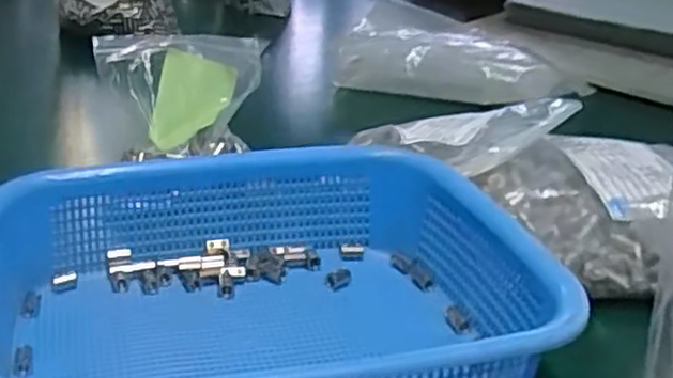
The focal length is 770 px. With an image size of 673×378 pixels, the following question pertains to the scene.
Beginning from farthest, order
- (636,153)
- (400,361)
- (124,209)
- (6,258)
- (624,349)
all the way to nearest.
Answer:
(636,153), (624,349), (124,209), (6,258), (400,361)

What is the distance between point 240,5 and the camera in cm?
112.1

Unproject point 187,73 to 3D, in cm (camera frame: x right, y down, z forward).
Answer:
(-12.5, -9.7, 63.1)

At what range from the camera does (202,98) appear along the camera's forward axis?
0.624 meters

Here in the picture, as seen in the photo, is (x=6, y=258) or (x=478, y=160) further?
(x=478, y=160)

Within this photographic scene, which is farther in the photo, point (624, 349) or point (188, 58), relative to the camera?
point (188, 58)

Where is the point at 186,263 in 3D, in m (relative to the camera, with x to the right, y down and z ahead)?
(-0.096, 0.047, 0.489)

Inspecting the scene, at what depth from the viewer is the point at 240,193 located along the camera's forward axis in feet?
1.644

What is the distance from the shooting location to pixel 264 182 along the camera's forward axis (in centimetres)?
50.1

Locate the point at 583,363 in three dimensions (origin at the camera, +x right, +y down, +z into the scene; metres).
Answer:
(0.145, 0.104, 0.529)

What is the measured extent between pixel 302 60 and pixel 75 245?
1237 mm

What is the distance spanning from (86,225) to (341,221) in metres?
0.167

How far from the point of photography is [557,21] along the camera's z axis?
1028mm

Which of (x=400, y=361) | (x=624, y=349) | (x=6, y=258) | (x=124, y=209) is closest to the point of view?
(x=400, y=361)

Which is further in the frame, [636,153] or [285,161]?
[636,153]

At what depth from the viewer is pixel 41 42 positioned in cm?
92.3

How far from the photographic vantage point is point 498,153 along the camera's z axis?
22.19 inches

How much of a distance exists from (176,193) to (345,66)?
41.4 cm

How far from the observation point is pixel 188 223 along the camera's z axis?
497mm

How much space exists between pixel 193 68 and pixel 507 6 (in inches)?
22.72

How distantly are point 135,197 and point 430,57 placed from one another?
0.414 meters

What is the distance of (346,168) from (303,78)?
117.7cm

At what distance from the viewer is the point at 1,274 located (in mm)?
421
